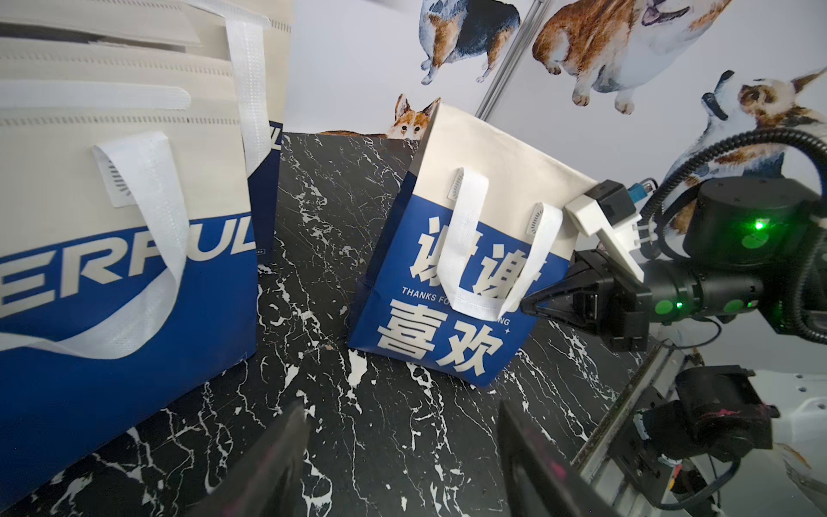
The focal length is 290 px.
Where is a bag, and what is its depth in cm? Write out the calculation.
Location: (478, 238)
Edge pixels: (423, 366), (521, 142)
Apparent span = √((521 - 423)² + (366 - 142)²) = 244 px
Real span ≈ 24.4 cm
Distance = focal length × real span / apparent span = 290 × 24.4 / 244 = 29.0 cm
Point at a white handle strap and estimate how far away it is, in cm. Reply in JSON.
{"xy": [248, 24], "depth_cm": 20.9}
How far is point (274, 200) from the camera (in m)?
0.304
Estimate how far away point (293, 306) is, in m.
0.356
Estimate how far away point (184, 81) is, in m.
0.141
